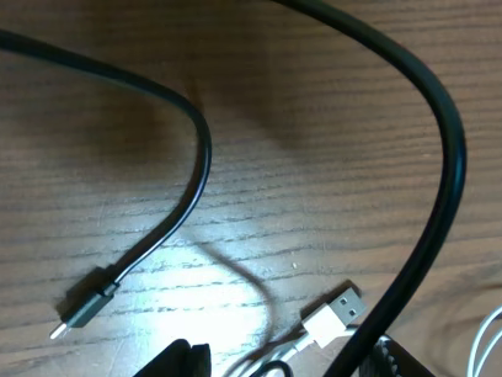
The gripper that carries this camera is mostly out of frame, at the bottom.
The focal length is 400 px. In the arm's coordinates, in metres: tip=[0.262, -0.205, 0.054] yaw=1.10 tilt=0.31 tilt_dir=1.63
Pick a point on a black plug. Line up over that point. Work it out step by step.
Black plug: pixel (90, 295)
Where the gripper would land: (238, 260)
Offset right in the image ≈ -0.054 m
Offset up in the image ≈ -0.008 m
Image right, in the arm's axes = (cos(yaw), sin(yaw)) = (cos(1.10), sin(1.10)) = (0.454, 0.891)
Image up, in the arm's axes = (-sin(yaw), cos(yaw)) = (-0.891, 0.454)
Move = offset right · image right + offset up · image up = -0.054 · (0.454, 0.891) + (-0.008) · (-0.891, 0.454) = (-0.017, -0.052) m
New position = tip + move = (0.262, -0.205) + (-0.017, -0.052) = (0.245, -0.257) m
Length of the move = √((-0.017)² + (-0.052)²) = 0.055 m
Lined up to begin with (within 0.02 m)? 0.055 ≥ 0.02, so no
